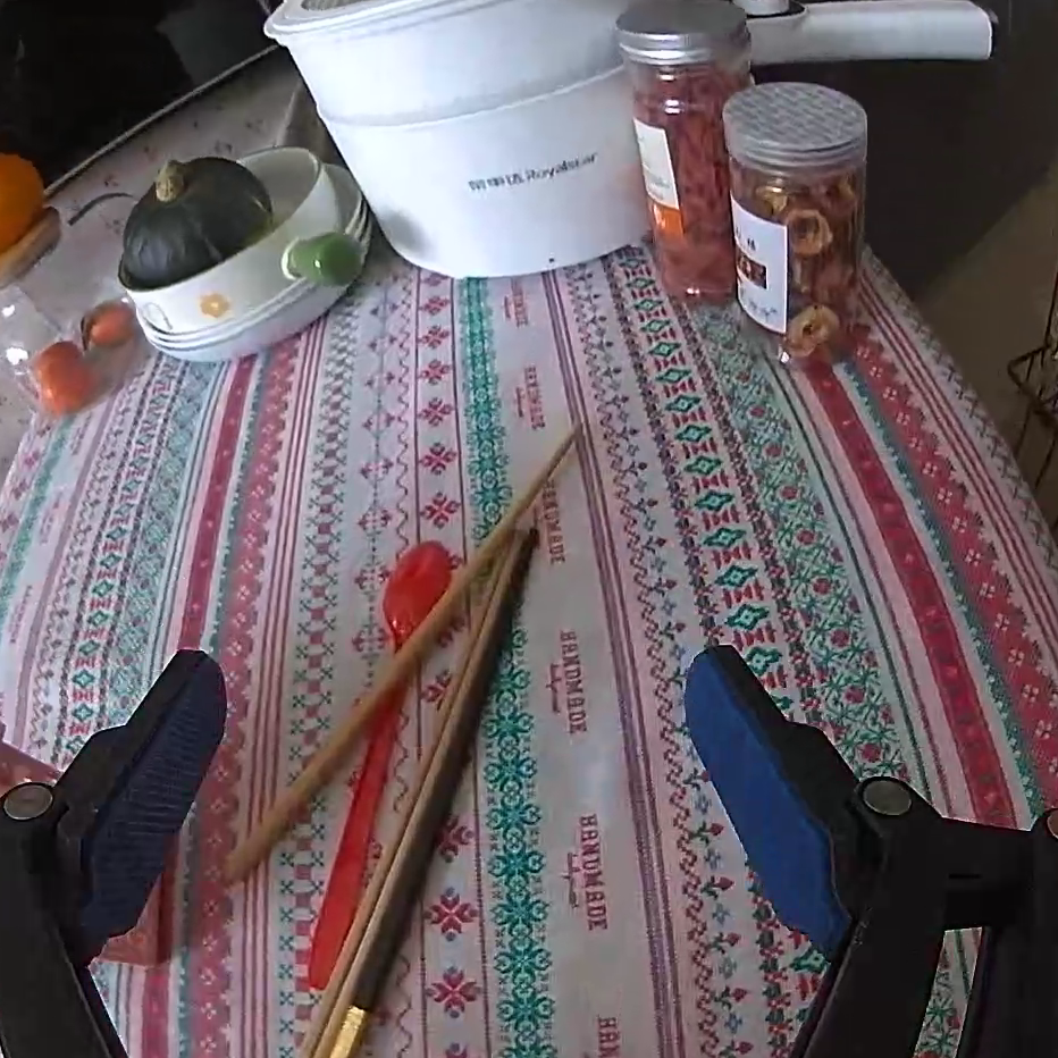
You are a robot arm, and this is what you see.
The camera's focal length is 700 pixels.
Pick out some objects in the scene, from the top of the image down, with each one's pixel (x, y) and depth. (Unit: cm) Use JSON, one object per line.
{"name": "clear jar with lid", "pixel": [798, 151], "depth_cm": 21.0}
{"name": "white bowl", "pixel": [308, 208], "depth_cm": 37.6}
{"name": "dark green pumpkin", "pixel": [198, 213], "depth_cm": 37.2}
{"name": "white bowl", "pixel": [254, 335], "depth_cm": 39.9}
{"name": "red plastic spoon", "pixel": [423, 572], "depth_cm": 29.1}
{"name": "wooden chopstick", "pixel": [410, 656], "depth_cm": 26.4}

